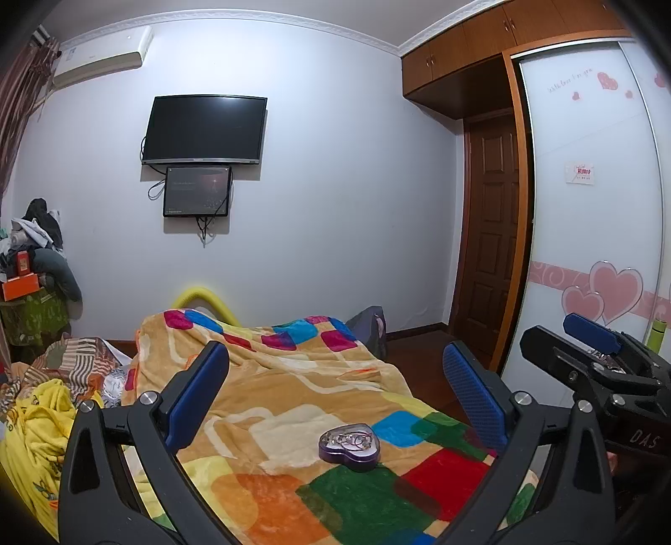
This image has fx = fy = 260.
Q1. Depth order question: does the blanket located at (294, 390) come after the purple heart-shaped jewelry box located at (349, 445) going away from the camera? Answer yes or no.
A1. yes

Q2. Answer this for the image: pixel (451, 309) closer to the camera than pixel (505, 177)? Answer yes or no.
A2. no

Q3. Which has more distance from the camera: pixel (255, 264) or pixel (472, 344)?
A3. pixel (472, 344)

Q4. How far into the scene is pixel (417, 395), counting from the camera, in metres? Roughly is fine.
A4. 1.4 m

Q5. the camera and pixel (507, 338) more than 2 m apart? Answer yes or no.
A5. no

